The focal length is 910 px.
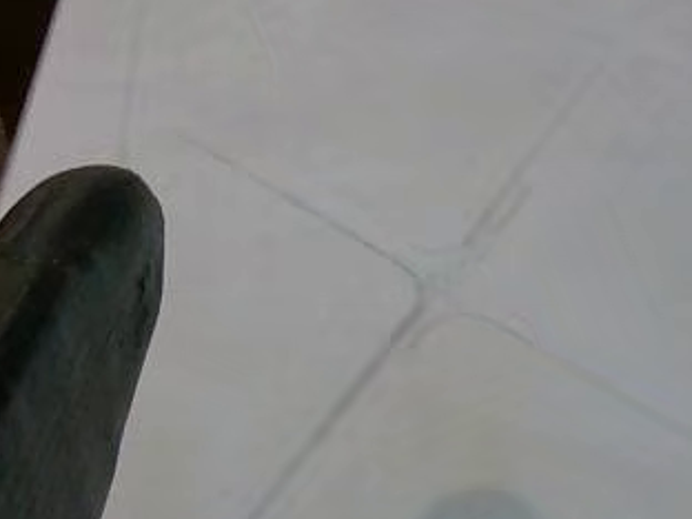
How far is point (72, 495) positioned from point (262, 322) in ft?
0.335

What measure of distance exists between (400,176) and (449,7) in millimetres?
90

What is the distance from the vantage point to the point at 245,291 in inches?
7.39

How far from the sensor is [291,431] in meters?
0.162

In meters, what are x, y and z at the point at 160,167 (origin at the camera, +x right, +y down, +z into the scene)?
(-0.045, -0.023, 0.222)

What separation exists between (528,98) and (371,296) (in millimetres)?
84

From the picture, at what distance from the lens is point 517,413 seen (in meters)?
0.162

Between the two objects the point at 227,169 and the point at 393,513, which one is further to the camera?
the point at 227,169

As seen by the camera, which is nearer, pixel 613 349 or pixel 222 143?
pixel 613 349

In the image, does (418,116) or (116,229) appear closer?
(116,229)

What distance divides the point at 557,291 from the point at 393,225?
1.56 inches

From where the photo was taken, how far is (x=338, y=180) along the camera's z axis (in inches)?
8.45

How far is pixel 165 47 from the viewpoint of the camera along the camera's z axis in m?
0.268

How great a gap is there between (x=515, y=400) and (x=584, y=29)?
5.61 inches

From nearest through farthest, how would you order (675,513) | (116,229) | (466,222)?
(116,229), (675,513), (466,222)

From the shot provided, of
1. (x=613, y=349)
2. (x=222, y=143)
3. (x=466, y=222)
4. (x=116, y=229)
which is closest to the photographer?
(x=116, y=229)

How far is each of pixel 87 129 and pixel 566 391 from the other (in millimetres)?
141

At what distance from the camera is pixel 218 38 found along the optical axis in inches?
10.67

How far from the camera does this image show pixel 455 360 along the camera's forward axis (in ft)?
0.565

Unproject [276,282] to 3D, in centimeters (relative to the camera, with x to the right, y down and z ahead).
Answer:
(-1.4, 0.4, 19.0)

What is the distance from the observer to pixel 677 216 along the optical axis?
0.654 ft

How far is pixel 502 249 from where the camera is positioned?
19.4 cm

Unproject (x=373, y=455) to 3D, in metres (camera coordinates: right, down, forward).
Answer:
(0.005, 0.033, 0.157)
